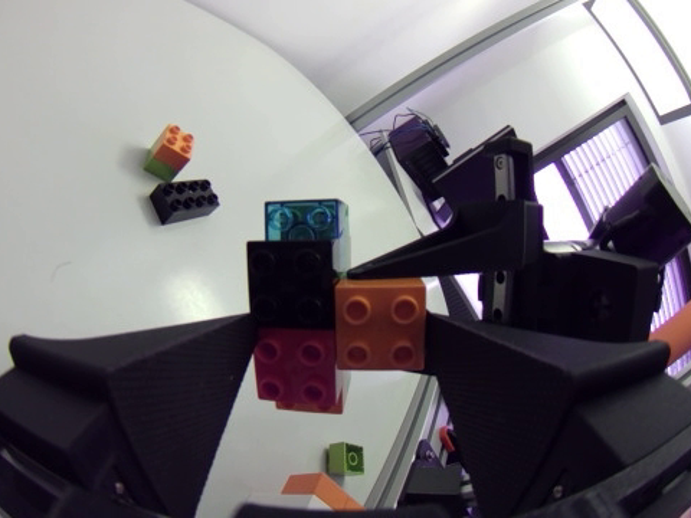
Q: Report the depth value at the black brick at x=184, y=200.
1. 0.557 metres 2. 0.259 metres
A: 2
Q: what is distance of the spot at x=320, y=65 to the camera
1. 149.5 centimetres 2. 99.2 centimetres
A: 2
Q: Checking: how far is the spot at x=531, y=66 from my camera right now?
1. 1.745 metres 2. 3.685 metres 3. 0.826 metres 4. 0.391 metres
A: 1
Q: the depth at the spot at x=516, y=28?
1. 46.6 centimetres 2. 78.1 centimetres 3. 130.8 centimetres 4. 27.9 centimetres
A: 2
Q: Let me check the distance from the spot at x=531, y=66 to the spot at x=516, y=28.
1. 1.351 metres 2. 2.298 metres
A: 1
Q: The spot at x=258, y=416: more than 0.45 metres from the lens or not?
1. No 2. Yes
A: 1
